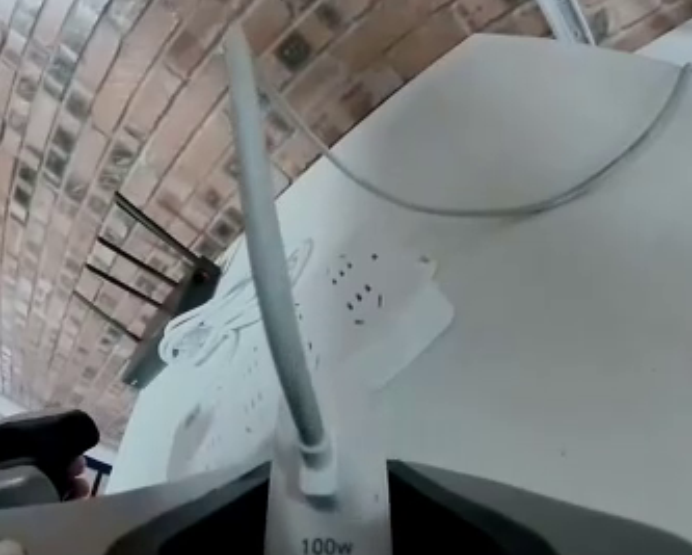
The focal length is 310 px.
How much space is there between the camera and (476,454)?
92mm

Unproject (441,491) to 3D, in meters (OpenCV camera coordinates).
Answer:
(0.026, 0.056, 0.070)

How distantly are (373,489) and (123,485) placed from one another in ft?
1.577

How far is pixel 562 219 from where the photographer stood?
0.419 ft

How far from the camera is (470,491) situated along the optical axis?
0.070m

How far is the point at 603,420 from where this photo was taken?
2.80 inches

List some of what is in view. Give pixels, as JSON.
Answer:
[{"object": "strip", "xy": [377, 300]}]

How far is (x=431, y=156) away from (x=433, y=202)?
6.5 centimetres

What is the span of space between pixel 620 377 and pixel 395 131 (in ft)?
1.100

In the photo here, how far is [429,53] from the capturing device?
1.343ft

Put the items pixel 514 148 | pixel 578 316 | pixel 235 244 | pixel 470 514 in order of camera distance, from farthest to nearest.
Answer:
pixel 235 244
pixel 514 148
pixel 578 316
pixel 470 514

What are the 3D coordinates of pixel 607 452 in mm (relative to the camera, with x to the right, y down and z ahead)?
(75, 47, 65)

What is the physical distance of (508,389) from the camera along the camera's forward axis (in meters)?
0.099

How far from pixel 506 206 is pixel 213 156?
1.629ft

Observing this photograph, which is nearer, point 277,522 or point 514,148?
point 277,522

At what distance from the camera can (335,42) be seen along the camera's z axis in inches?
15.84

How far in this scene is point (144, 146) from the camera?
0.483 metres

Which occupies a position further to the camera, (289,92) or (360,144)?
(289,92)
